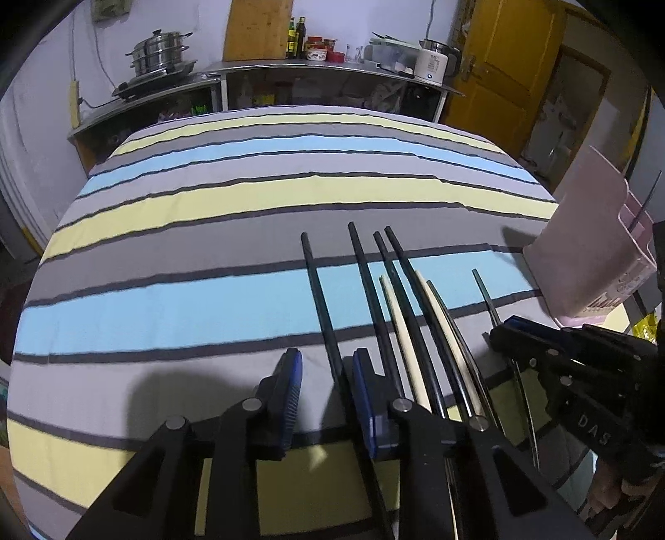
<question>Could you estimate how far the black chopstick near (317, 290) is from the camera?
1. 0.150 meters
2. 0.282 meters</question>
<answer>1. 0.150 meters</answer>
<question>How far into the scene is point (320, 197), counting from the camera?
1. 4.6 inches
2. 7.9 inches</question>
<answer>2. 7.9 inches</answer>
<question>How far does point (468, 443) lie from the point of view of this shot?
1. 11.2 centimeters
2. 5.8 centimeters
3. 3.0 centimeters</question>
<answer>2. 5.8 centimeters</answer>
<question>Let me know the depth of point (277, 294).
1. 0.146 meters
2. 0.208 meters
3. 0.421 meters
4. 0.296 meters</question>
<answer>1. 0.146 meters</answer>
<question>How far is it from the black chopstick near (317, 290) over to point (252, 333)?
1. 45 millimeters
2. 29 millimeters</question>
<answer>1. 45 millimeters</answer>
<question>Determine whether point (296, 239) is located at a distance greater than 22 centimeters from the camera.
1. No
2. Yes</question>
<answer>1. No</answer>
